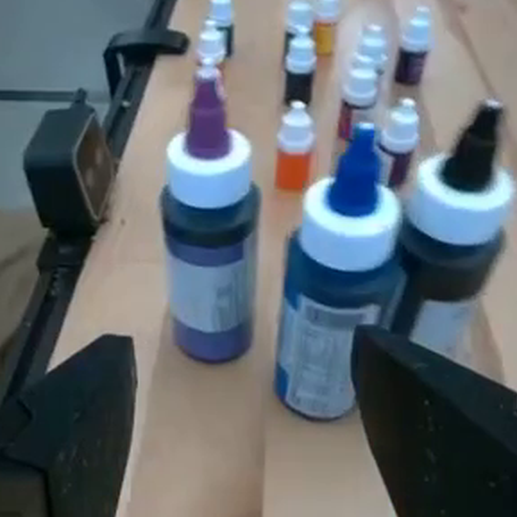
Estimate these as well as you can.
On a slide of this picture viewed from its printed side, which way from the dark food-coloring bottle located at (460, 203) is the blue bottle located at (344, 274), left or right?
Answer: left
If I put my fingers on the left side of the purple bottle located at (210, 197), from the camera's view, are they between the purple bottle located at (210, 197) and the blue bottle located at (344, 274)?
Answer: no
When the purple bottle located at (210, 197) and the dark food-coloring bottle located at (460, 203) are slid together sideways, which edge of the purple bottle located at (210, 197) makes contact, left or right?
Answer: right
